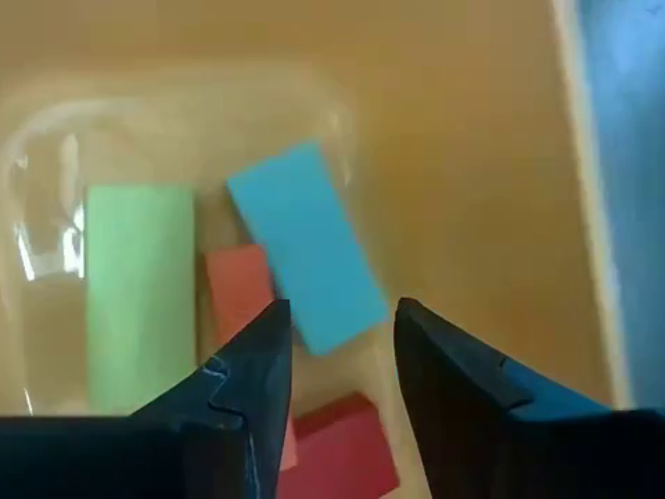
(1) distance camera the blue block seen at 311,264
In mm, please. Roughly is fine. Answer in a sentence.
Solution: Seen from the camera, the blue block seen at 311,264 lies at a depth of 124 mm.
(2) Depth check: is point 232,228 in front of the green block seen at 140,290 from the camera's point of view?
Solution: No
(3) Is point 171,103 further back in the scene than point 122,24?
Solution: Yes
